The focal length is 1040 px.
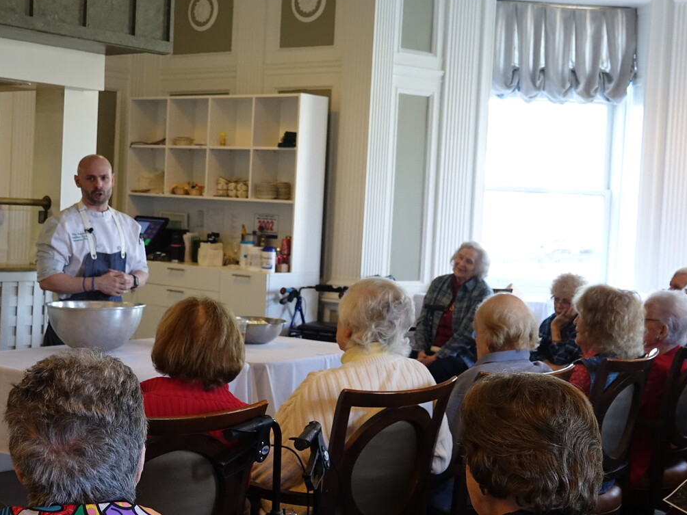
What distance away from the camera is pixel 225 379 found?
8.63 feet

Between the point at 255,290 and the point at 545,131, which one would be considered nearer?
the point at 255,290

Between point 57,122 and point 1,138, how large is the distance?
358 centimetres

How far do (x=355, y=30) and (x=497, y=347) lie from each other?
4790 mm

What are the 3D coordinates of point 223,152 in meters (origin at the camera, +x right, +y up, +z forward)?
(-0.97, 0.84, 8.35)

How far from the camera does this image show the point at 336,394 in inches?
111

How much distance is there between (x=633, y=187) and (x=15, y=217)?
579 centimetres

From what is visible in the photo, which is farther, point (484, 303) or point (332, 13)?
point (332, 13)

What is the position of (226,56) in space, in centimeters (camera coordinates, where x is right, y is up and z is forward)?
(-96, 164, 848)

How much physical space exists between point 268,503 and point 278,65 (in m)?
5.77

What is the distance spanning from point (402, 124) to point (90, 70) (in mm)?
3434

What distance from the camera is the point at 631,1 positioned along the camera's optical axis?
8.65 m

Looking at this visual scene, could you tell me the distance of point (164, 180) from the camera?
857 centimetres

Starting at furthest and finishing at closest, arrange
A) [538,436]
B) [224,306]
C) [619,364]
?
[619,364] → [224,306] → [538,436]

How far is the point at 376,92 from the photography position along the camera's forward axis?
775 cm

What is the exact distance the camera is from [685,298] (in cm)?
421

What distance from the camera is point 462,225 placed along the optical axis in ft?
27.6

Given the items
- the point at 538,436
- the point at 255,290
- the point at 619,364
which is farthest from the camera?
the point at 255,290

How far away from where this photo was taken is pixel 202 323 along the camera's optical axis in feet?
8.54

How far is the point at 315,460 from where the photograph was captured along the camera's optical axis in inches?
88.2

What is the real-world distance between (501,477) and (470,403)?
0.44ft

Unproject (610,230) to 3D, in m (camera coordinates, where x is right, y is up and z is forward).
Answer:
(2.28, 0.23, 9.10)

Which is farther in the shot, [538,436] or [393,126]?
[393,126]
